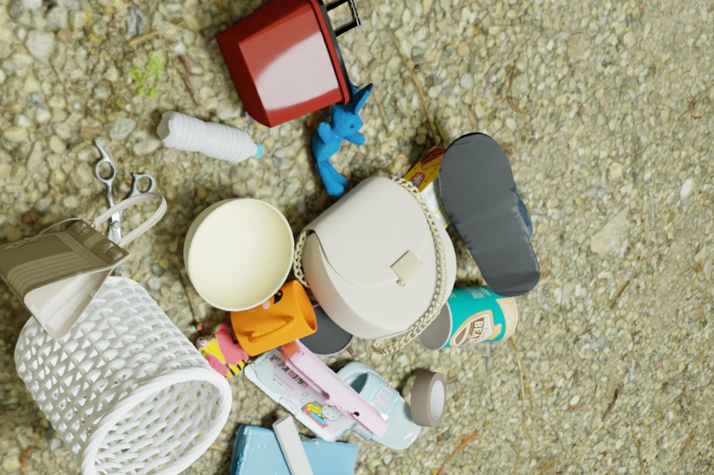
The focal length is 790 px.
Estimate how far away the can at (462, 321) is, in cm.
129.7
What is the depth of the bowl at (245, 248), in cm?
104.1
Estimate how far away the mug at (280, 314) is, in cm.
107.4
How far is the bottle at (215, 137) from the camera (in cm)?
99.2
